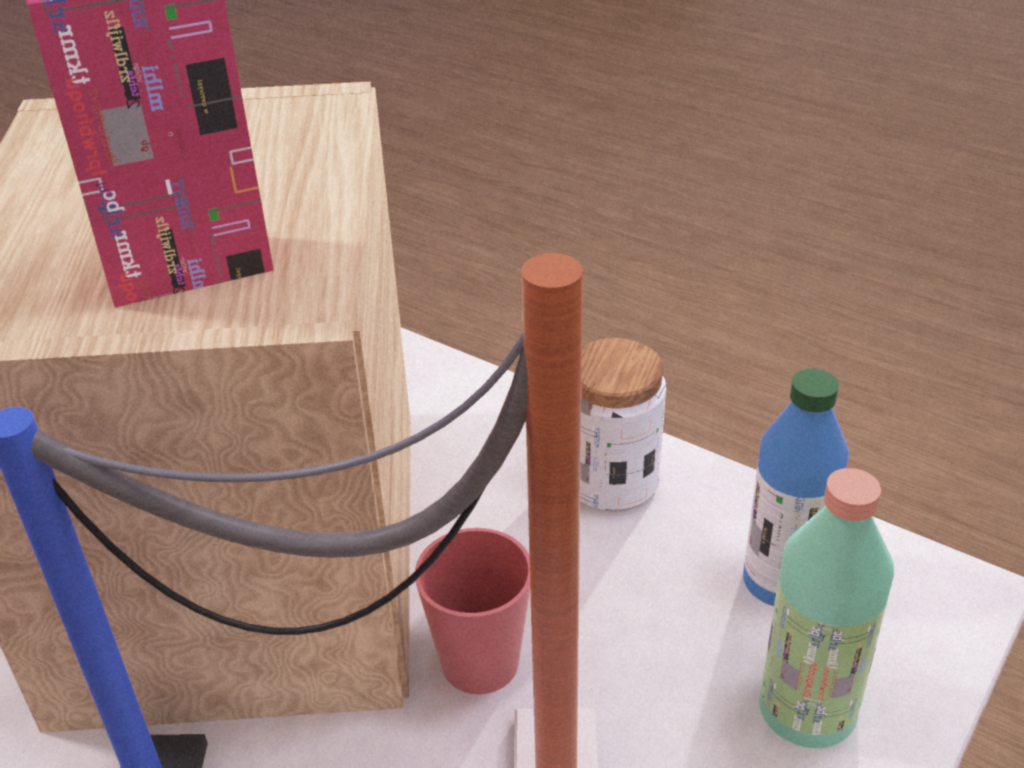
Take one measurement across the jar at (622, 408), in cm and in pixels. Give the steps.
Physical size ≈ 13.6 cm
Edge pixels: (622, 509), (623, 339)
Apparent size = √((623 − 622)² + (509 − 339)²) = 170 px
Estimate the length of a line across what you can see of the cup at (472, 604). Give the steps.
Physical size ≈ 11.4 cm
Edge pixels: (472, 528), (472, 693)
Apparent size = 693 − 528 = 165 px
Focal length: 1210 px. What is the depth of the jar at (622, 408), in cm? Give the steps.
Distance from the camera = focal length × physical size ÷ apparent size = 1210 × 13.6 ÷ 170 = 96.8 cm
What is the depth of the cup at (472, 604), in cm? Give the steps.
Distance from the camera = focal length × physical size ÷ apparent size = 1210 × 11.4 ÷ 165 = 83.6 cm
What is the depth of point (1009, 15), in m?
3.201
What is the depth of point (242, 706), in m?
0.820
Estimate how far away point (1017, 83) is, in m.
2.889
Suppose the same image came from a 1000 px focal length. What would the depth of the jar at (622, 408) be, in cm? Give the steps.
Distance from the camera = focal length × physical size ÷ apparent size = 1000 × 13.6 ÷ 170 = 80.0 cm
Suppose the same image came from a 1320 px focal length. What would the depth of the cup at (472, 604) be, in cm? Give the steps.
Distance from the camera = focal length × physical size ÷ apparent size = 1320 × 11.4 ÷ 165 = 91.2 cm
